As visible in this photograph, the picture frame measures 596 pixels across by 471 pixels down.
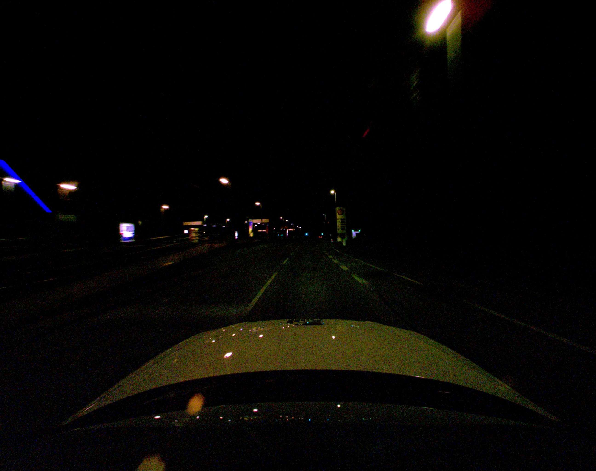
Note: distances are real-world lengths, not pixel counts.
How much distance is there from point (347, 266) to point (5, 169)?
43799 millimetres

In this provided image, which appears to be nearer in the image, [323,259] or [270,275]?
[270,275]

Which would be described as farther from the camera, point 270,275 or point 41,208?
point 41,208

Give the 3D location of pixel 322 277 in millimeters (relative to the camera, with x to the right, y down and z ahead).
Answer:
(697, 1503, 7770)

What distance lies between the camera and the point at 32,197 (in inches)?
1197

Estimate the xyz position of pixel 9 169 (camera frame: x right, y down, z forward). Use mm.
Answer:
(-36815, -8063, 28048)

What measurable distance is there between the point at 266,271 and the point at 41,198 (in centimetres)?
5034

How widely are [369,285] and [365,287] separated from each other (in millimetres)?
407

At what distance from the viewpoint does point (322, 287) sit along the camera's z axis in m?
6.32

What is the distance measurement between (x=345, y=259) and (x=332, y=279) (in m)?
6.78

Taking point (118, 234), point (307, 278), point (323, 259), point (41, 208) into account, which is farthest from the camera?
point (118, 234)

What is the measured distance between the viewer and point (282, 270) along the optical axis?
31.6 feet

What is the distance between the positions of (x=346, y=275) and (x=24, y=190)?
44746 mm

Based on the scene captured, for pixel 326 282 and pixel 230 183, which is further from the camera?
pixel 230 183

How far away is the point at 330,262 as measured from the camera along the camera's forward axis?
41.2ft

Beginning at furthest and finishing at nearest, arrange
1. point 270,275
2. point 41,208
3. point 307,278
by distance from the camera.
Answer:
1. point 41,208
2. point 270,275
3. point 307,278

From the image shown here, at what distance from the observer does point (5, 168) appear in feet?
91.2

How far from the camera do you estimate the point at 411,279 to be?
6.76m

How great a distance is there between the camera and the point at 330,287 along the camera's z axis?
20.7 feet

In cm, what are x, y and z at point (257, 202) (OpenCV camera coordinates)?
(-498, -341, 2462)

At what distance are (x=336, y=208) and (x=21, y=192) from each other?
43819 mm

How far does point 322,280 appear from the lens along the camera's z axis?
7.26m

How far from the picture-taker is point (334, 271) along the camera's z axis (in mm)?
8983
